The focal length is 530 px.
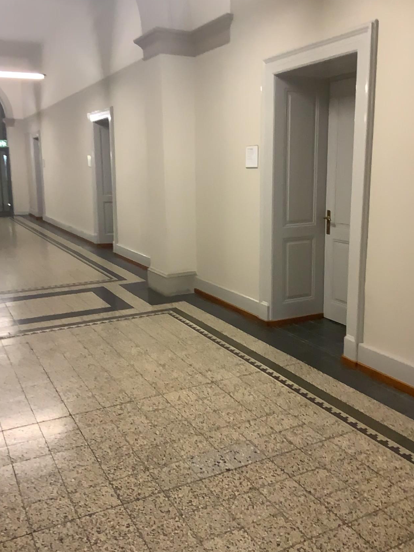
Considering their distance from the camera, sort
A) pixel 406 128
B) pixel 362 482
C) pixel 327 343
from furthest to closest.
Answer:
pixel 327 343 → pixel 406 128 → pixel 362 482

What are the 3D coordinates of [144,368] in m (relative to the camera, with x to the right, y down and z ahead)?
(-0.48, 0.71, 4.08)

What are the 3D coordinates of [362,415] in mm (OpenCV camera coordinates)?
(956, 859, 3266)

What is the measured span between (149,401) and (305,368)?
124 centimetres

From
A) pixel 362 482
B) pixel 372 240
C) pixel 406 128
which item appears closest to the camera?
pixel 362 482

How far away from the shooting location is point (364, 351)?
3989 millimetres

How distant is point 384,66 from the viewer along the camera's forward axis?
139 inches

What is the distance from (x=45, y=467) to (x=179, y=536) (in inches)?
34.6

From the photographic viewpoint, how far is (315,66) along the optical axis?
166 inches

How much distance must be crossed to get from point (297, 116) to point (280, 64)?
579mm

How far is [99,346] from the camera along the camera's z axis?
455cm

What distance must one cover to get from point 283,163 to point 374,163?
1115 mm

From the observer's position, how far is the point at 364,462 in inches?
109

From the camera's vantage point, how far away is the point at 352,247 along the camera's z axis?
12.8 feet

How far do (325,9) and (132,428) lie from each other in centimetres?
336

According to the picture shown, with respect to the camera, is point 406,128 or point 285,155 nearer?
point 406,128

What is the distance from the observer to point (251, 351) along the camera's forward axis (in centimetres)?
443

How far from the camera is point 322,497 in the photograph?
250 cm

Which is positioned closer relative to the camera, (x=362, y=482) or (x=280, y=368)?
(x=362, y=482)

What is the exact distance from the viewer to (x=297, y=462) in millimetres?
2780

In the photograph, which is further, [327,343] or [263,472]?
[327,343]

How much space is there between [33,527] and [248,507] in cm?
95

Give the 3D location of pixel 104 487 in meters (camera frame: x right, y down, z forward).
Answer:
(-0.49, 1.02, 2.59)
